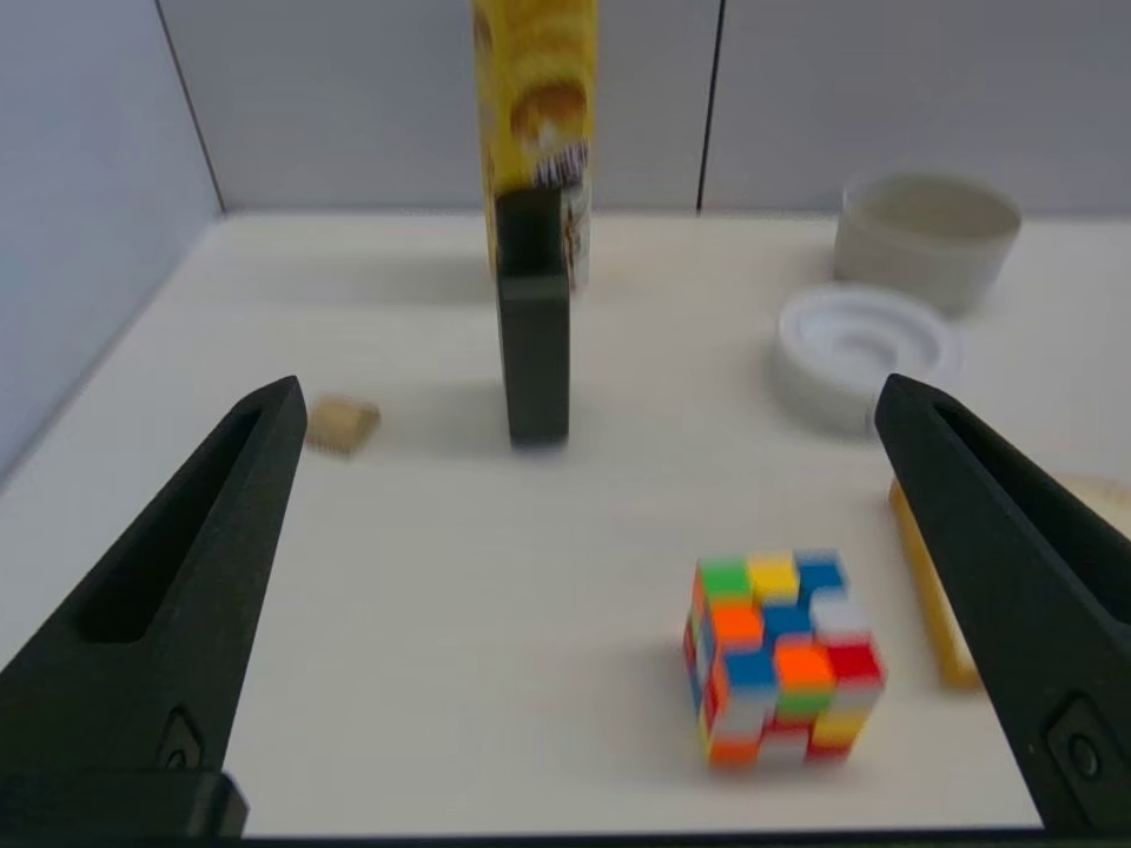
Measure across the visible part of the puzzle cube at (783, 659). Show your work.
Actual size ≈ 7.9 cm
Edge pixels: (775, 554), (791, 763)
Size in the image = √((791 - 775)² + (763 - 554)²) = 210 px
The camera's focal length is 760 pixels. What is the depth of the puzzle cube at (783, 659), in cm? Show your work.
Depth = focal length × actual size / size in the image = 760 × 7.9 / 210 = 28.6 cm
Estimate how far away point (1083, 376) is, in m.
0.456
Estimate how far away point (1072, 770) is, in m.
0.076
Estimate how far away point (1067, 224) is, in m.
0.587
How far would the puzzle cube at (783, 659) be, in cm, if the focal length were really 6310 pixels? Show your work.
Depth = focal length × actual size / size in the image = 6310 × 7.9 / 210 = 237.4 cm
